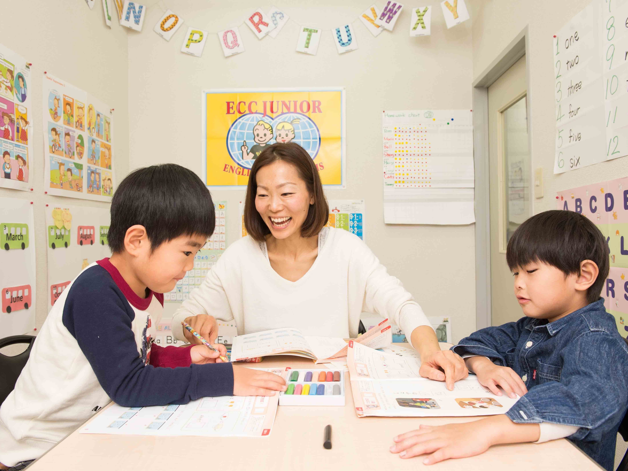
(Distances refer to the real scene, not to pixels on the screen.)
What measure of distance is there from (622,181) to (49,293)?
1.93 metres

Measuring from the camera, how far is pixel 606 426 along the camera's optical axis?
2.03 ft

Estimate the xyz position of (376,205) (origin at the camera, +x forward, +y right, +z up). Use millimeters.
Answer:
(2373, 347, 169)

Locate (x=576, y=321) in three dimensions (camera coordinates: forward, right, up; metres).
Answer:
(0.77, 0.47, -0.15)

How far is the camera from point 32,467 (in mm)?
530

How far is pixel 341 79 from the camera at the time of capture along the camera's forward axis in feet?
7.75

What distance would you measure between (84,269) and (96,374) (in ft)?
0.62

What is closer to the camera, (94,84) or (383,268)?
(383,268)

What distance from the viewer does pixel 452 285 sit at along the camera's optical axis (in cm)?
237

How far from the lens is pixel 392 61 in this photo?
2342 mm

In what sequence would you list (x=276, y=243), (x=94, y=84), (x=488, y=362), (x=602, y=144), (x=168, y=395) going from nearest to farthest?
(x=168, y=395)
(x=488, y=362)
(x=602, y=144)
(x=276, y=243)
(x=94, y=84)

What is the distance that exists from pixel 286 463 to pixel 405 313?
64cm

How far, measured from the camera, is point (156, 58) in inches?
94.4

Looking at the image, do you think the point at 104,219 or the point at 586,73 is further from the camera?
the point at 104,219

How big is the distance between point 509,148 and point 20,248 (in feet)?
6.89

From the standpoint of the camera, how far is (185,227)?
0.84 meters

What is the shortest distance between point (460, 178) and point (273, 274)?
4.64 feet

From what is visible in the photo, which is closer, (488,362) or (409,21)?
(488,362)

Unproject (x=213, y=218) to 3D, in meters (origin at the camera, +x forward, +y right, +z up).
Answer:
(0.89, -0.21, 0.04)

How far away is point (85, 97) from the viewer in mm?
1939

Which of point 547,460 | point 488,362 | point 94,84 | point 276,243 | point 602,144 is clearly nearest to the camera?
point 547,460

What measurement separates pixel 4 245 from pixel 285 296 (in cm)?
93

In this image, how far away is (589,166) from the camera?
4.17 ft
